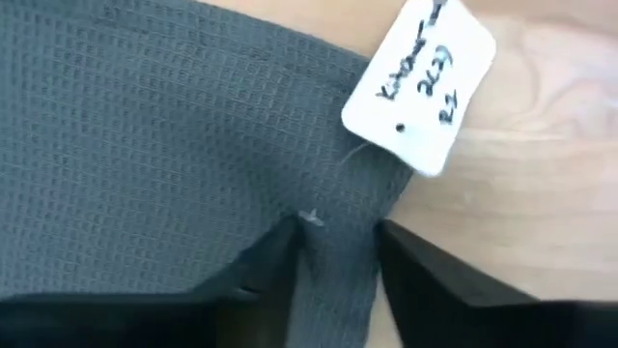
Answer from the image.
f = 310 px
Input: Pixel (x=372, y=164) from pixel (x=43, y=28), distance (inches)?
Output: That's roughly 4.6 in.
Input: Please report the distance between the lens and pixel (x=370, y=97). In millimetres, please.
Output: That's 97 mm.
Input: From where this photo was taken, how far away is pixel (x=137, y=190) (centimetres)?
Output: 11.2 cm, roughly.
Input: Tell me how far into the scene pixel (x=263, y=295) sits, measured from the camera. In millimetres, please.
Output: Depth: 57 mm.
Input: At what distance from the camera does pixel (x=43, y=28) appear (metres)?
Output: Looks like 0.103 m.
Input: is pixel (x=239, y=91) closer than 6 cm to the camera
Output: No.
